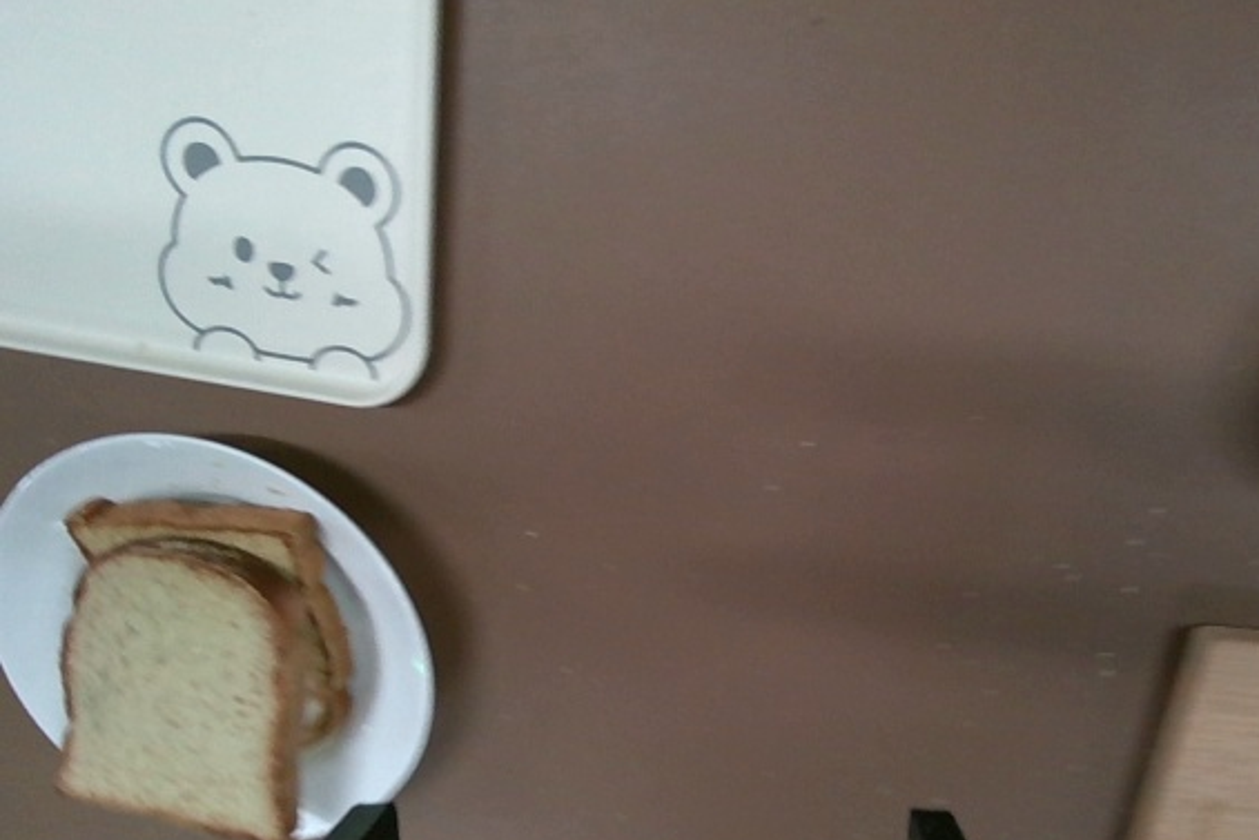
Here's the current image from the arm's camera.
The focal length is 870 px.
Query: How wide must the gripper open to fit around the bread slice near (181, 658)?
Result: Approximately 11.0 centimeters.
